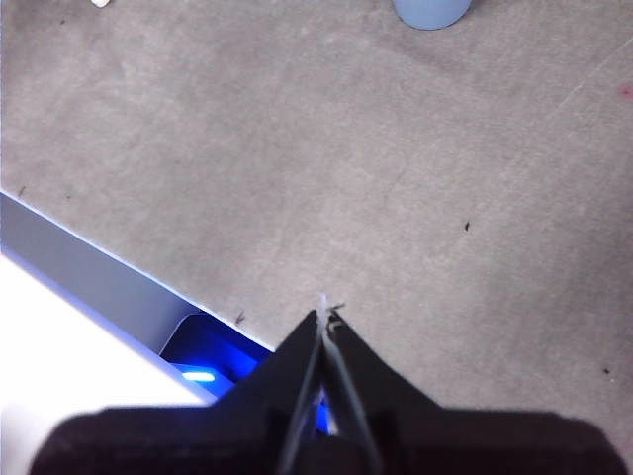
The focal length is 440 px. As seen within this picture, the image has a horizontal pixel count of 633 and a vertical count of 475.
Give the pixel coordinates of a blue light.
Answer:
(199, 376)

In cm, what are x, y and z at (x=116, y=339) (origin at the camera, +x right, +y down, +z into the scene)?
(-15.0, 7.5, 32.3)

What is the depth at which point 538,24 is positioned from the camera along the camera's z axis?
0.309 m

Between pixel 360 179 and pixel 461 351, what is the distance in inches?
5.13

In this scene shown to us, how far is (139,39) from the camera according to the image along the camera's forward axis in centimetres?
37.5

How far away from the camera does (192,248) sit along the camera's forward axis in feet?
1.060

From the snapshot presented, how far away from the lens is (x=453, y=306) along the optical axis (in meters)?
0.279

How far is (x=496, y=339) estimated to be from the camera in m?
0.270

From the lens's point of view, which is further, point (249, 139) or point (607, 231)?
point (249, 139)

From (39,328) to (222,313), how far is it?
0.489ft

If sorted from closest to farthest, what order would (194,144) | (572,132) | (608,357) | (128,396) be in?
(608,357), (572,132), (128,396), (194,144)

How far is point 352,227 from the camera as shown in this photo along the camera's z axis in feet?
0.997

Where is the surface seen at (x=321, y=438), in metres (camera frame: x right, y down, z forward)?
(0.000, 0.030, 0.066)

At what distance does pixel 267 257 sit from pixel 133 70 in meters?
0.201

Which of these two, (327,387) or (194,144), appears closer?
(327,387)

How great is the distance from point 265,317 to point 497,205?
0.169 m

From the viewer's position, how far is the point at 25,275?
13.91 inches

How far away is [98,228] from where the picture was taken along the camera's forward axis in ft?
1.122
